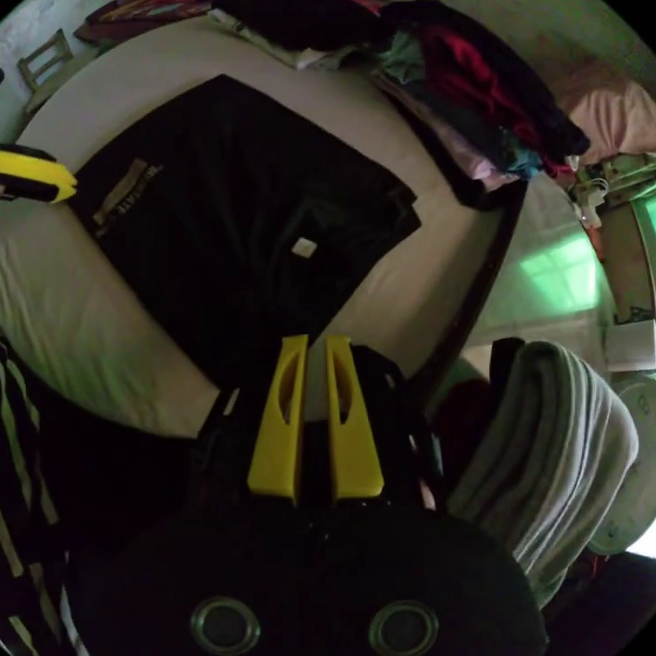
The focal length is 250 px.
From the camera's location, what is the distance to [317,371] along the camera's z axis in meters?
0.311

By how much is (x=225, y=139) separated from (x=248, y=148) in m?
0.043

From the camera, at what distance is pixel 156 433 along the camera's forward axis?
0.261m

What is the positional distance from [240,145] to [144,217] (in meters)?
0.179

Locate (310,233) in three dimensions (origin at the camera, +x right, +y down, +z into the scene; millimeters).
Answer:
(-22, -128, 321)

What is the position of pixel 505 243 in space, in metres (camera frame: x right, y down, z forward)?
(0.310, -0.149, 0.360)

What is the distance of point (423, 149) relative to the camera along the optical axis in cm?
41.0

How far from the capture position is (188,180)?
0.286 meters

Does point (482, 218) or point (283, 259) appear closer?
point (283, 259)

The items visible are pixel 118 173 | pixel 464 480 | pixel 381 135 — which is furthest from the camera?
pixel 381 135

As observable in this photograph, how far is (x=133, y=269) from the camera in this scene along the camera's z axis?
0.869 ft

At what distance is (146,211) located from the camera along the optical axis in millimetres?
268

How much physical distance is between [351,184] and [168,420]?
423mm

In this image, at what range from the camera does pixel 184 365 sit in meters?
0.279

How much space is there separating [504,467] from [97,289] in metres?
0.522

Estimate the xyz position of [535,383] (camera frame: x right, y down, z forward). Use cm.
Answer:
(18.9, 4.7, 17.8)

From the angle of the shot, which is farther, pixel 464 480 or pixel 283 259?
pixel 283 259

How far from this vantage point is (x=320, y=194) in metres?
0.331

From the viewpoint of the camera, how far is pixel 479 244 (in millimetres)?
408

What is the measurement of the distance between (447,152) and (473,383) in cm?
43.8

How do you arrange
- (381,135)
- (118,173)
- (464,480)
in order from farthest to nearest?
(381,135), (118,173), (464,480)

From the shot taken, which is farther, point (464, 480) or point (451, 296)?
point (451, 296)

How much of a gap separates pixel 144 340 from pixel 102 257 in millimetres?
145
